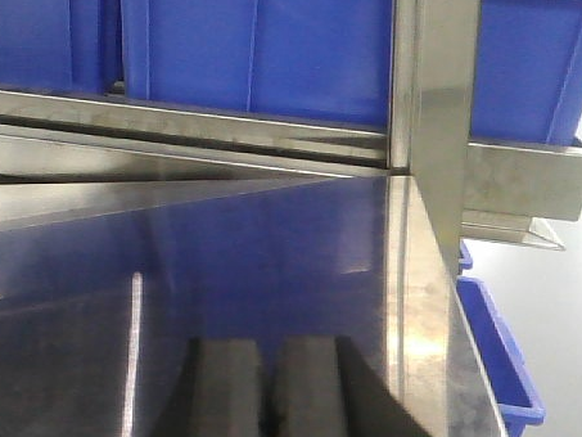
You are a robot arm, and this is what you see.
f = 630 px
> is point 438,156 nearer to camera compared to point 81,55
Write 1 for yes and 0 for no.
1
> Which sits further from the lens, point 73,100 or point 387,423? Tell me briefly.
Probably point 73,100.
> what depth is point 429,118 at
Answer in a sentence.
Its depth is about 0.519 m.
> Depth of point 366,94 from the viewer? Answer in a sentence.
That's 0.589 m.
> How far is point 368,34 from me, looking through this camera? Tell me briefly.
0.566 m.
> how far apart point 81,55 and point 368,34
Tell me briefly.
Approximately 0.296 m.
